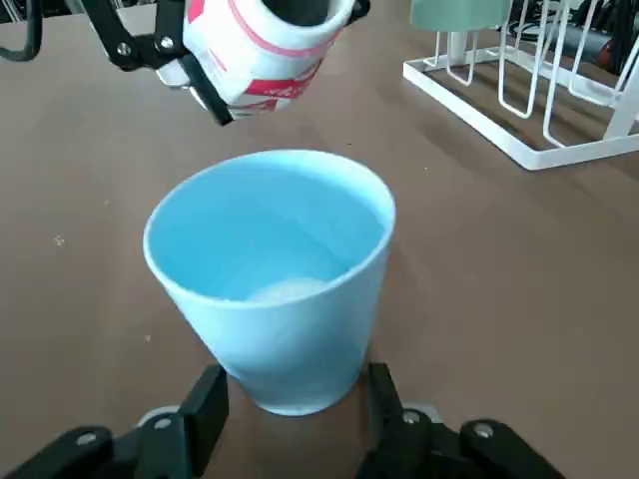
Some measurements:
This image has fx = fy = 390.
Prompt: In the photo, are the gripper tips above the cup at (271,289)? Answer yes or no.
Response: No.

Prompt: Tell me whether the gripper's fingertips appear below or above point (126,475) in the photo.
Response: The gripper's fingertips appear above point (126,475) in the photo.

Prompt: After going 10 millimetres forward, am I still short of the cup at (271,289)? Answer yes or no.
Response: yes

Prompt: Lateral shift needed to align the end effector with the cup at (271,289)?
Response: The left/right gap between the gripper fingers and the cup at (271,289) measures 14 millimetres to the left.

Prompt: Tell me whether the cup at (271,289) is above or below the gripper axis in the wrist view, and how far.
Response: In the wrist camera image, the vertical offset of the cup at (271,289) from the gripper's pointing line is 30 millimetres up.

